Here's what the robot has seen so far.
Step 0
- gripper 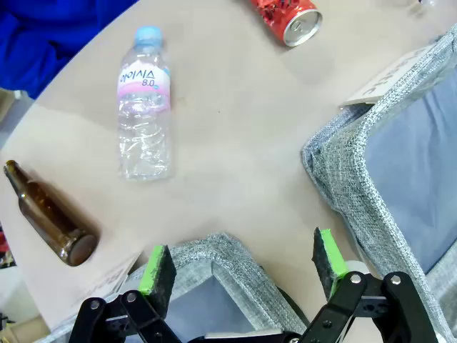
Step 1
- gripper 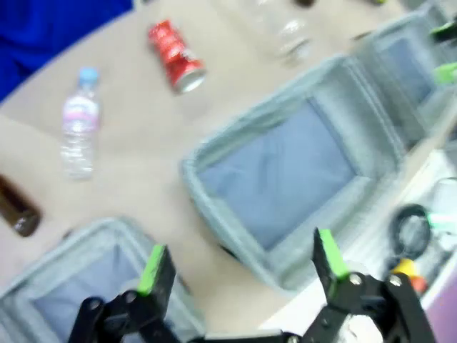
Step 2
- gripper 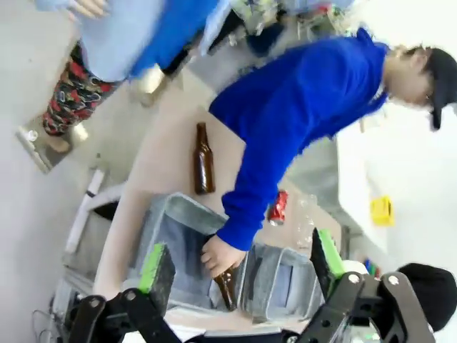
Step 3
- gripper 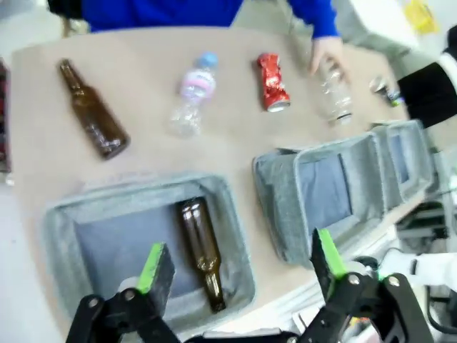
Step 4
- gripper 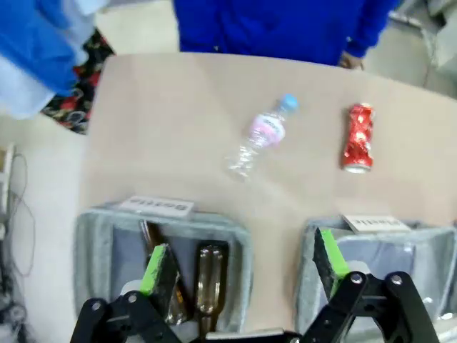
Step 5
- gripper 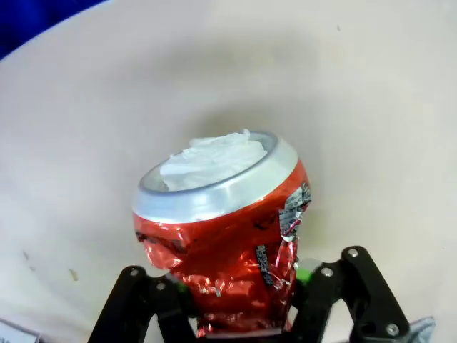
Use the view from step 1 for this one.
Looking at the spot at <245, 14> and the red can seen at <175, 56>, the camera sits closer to the red can seen at <175, 56>.
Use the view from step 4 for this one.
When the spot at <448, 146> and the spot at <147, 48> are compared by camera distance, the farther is the spot at <147, 48>.
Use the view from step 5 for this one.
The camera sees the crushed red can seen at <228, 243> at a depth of 0.087 m.
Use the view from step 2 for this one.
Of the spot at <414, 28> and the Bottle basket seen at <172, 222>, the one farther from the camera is the spot at <414, 28>.
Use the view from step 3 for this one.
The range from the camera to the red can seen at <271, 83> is 0.513 m.
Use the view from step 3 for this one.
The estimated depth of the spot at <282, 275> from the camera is 0.491 m.
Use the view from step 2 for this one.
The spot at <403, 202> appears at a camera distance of 2.856 m.
